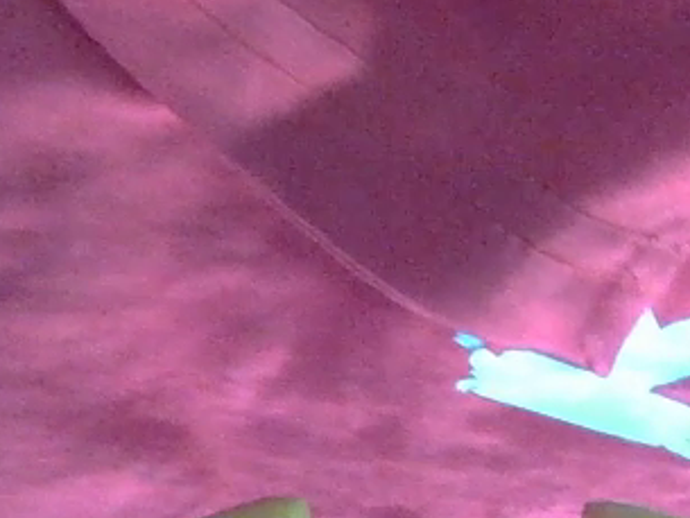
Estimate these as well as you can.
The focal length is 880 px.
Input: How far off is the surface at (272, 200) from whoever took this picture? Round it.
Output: about 12 cm
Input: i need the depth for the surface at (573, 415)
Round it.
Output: about 13 cm
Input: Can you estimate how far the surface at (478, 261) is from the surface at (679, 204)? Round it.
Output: about 3 cm
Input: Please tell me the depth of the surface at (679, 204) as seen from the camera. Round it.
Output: about 12 cm
